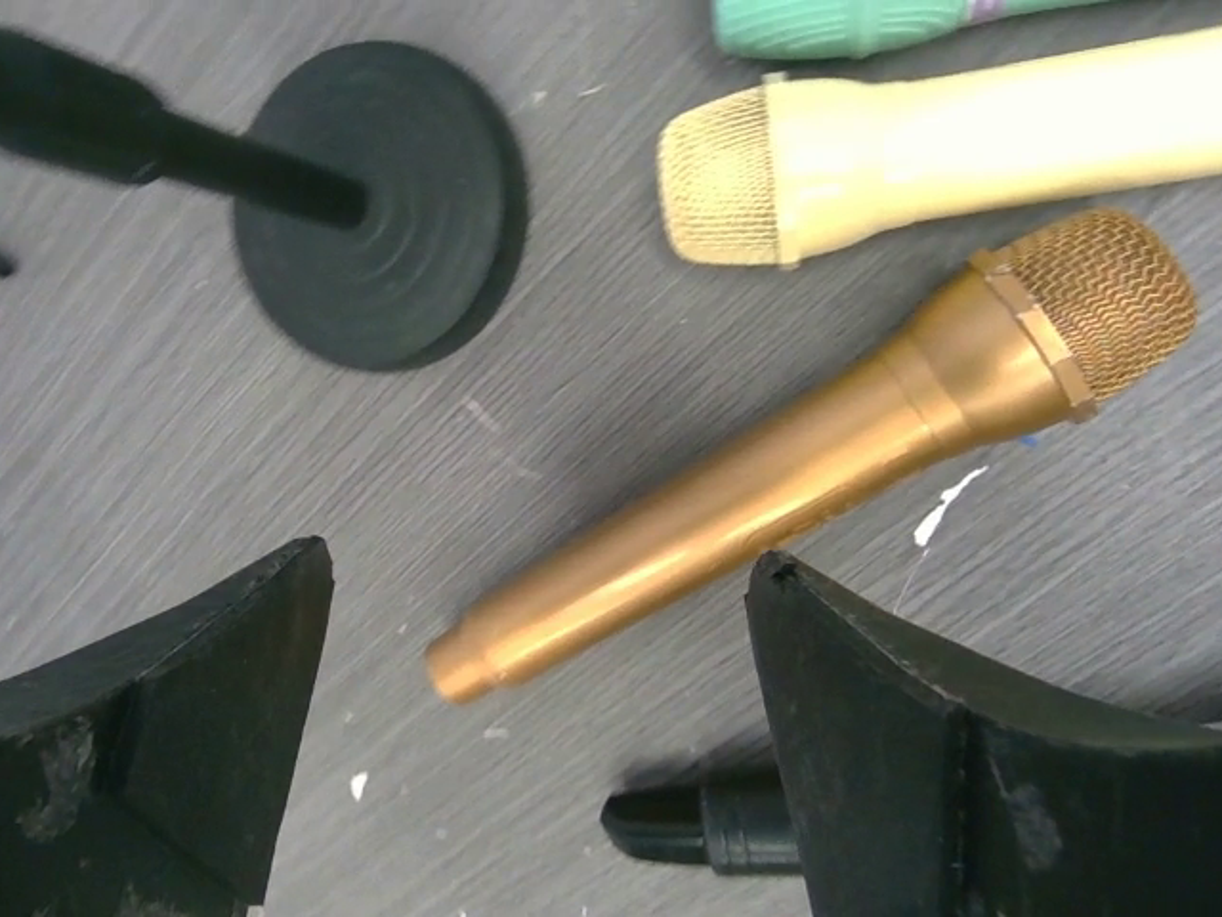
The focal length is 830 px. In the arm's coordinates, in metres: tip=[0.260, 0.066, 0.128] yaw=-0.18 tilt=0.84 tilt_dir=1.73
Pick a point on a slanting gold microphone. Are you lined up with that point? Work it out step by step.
Slanting gold microphone: at (1066, 310)
Going straight down, the gripper lands at: (657, 499)
Offset right in the image ~ 0.098 m
Offset up in the image ~ 0.050 m
Image right, in the arm's axes = (cos(yaw), sin(yaw)) = (cos(-0.18), sin(-0.18)) = (0.984, -0.179)
Image up, in the arm's axes = (-sin(yaw), cos(yaw)) = (0.179, 0.984)
Move = offset right * image right + offset up * image up = 0.098 * (0.984, -0.179) + 0.050 * (0.179, 0.984) = (0.105, 0.032) m
Goal = tip + move = (0.260, 0.066) + (0.105, 0.032) = (0.365, 0.098) m
Length of the move = sqrt(0.105**2 + 0.032**2) = 0.110 m
Lined up (within 0.02 m)? 0.110 >= 0.02, so no
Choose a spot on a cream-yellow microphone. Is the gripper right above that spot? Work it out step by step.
Cream-yellow microphone: at (808, 163)
Going straight down, the gripper lands at: (657, 499)
Offset right in the image ~ 0.041 m
Offset up in the image ~ 0.087 m
Image right, in the arm's axes = (cos(yaw), sin(yaw)) = (cos(-0.18), sin(-0.18)) = (0.984, -0.179)
Image up, in the arm's axes = (-sin(yaw), cos(yaw)) = (0.179, 0.984)
Move = offset right * image right + offset up * image up = 0.041 * (0.984, -0.179) + 0.087 * (0.179, 0.984) = (0.056, 0.078) m
Goal = tip + move = (0.260, 0.066) + (0.056, 0.078) = (0.316, 0.144) m
Length of the move = sqrt(0.056**2 + 0.078**2) = 0.096 m
Lined up (within 0.02 m)? 0.096 >= 0.02, so no
